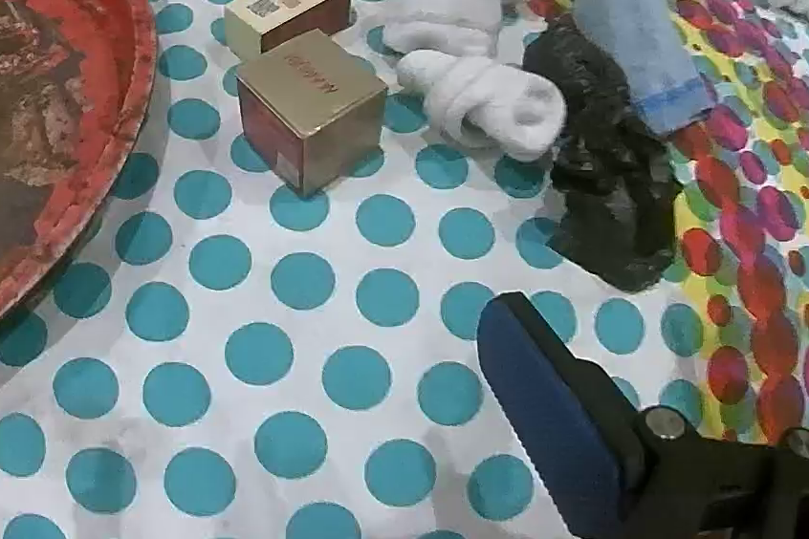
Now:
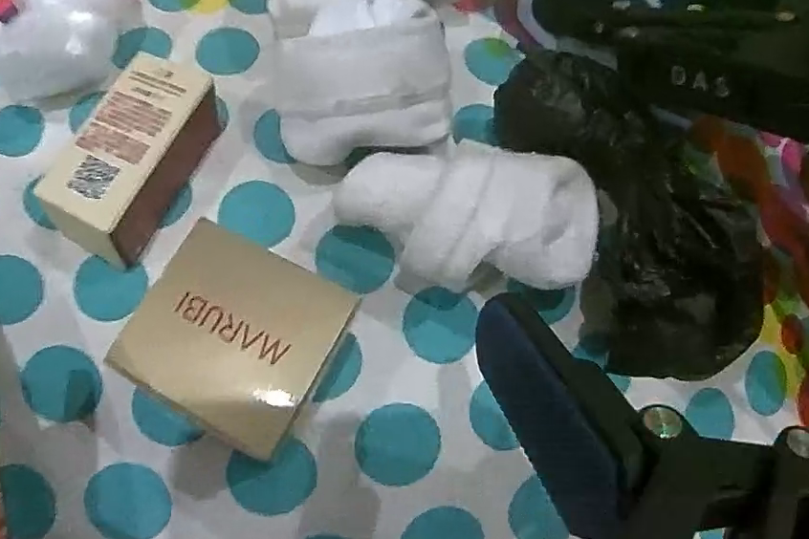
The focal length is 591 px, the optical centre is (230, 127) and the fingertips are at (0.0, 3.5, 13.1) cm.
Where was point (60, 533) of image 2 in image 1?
[150, 197]
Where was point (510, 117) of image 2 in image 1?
[528, 60]
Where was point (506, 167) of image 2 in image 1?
[503, 68]
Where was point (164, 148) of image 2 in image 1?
[310, 7]
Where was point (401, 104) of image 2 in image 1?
[455, 24]
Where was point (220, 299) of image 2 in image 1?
[312, 61]
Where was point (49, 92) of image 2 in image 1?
out of view
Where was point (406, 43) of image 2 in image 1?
out of view
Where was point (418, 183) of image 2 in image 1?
[444, 61]
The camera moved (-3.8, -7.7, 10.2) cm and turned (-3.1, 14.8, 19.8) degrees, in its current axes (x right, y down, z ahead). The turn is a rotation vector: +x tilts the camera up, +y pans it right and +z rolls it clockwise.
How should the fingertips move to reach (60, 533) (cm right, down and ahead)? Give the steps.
Same point in image 1: (150, 197)
Lens distortion: too large to triangulate
Depth ≈ 13.4 cm
Right of the camera ≈ -4.8 cm
Down from the camera ≈ 11.6 cm
From the fingertips = (right, down, depth) − fingertips = (-4.8, 11.6, 13.4) − (0.0, 3.5, 13.1) = (-4.8, 8.1, 0.3) cm
Is that point where the fingertips would close? no
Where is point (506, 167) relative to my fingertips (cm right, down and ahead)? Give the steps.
Same point in image 1: (503, 68)
Lens distortion: noticeable, but triangulation still works here
With the camera's turn undone = (503, 68) rotated by (3.1, -14.8, -19.8) degrees = (301, -17)
Parallax in x = 301 − 506 = -205 px
Pixels from centre = 301 − 230 = 71 px
Depth = (focal length × move right − pixels from centre × move ahead) / parallax = (591 × (-3.8) − 71 × 10.2) / (-205) = (-2245.8 − 724.2) / (-205) = -2970 / (-205) = 14.5 cm
Right of the camera ≈ 7.4 cm
Down from the camera ≈ 1.1 cm
From the fingertips = (right, down, depth) − fingertips = (7.4, 1.1, 14.5) − (0.0, 3.5, 13.1) = (7.4, -2.4, 1.4) cm
Is that point where the fingertips would close? no
